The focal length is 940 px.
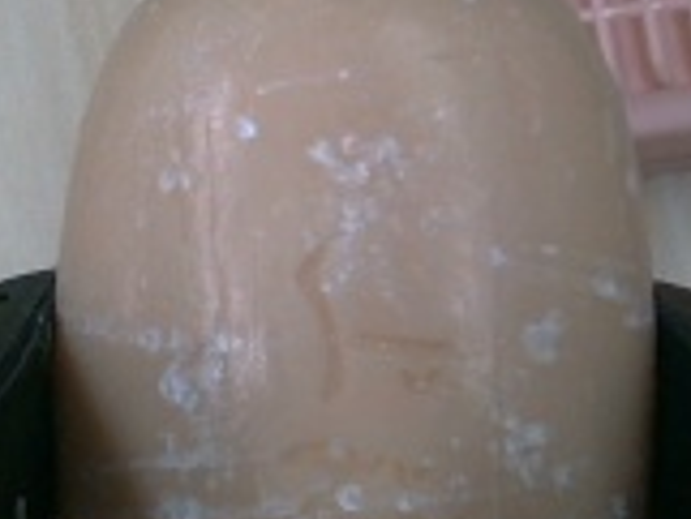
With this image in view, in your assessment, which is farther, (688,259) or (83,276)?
(688,259)

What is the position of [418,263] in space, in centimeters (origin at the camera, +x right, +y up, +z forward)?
(0.6, 0.0, 7.6)

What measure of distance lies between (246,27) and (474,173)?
2.3 centimetres

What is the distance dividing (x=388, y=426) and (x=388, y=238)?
0.049 ft

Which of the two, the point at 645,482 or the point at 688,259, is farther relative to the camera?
the point at 688,259

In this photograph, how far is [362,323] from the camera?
0.075 metres

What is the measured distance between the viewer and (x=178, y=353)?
0.076 metres

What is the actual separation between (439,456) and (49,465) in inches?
1.40

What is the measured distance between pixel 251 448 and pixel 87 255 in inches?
0.89

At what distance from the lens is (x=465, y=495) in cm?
7.5

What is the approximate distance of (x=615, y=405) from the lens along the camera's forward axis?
8.3 cm

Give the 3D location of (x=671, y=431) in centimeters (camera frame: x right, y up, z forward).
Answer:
(2.9, -1.5, 8.7)

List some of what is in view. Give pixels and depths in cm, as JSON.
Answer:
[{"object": "smooth peach oval soap bar", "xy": [349, 375], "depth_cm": 7.4}]

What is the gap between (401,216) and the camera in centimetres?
7.6

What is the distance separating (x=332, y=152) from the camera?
0.076 meters

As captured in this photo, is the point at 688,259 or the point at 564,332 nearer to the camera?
the point at 564,332

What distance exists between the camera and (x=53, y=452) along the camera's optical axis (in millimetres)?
84

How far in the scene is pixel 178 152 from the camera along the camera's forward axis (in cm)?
7.7
